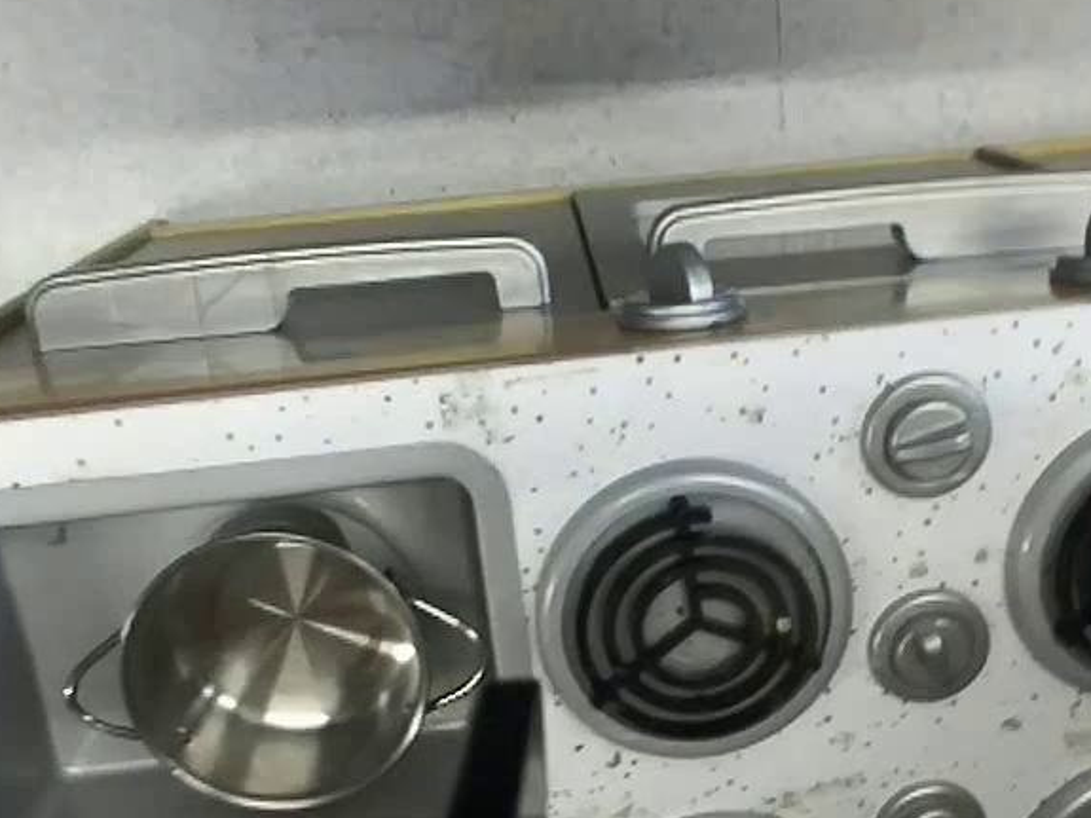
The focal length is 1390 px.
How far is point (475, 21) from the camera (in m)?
1.048
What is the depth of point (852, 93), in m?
1.085
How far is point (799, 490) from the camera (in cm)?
58.1
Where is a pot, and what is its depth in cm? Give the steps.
Location: (268, 646)
Opposite edges: (143, 590), (403, 751)
Apparent size = √((403 - 143)² + (751 - 590)²) = 306 px
Actual size ≈ 12.8 cm
Distance = focal length · actual size / apparent size = 1390 · 12.8 / 306 = 58.1 cm
